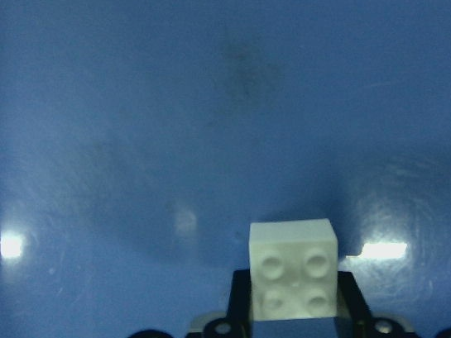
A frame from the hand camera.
- up or down, end-effector frame, gripper line to the block, how far
(A) down: 2.2 centimetres
(B) up: 2.2 centimetres
- (B) up: 2.2 centimetres
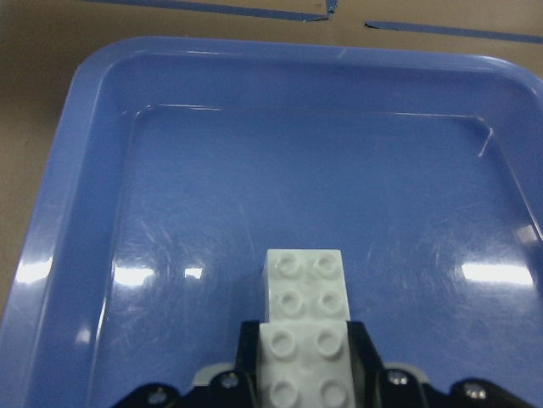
- up or down, end-effector frame, gripper line to the block near (304, 278), how far
(A) down: 2.6 centimetres
(B) up: 2.6 centimetres
- (B) up: 2.6 centimetres
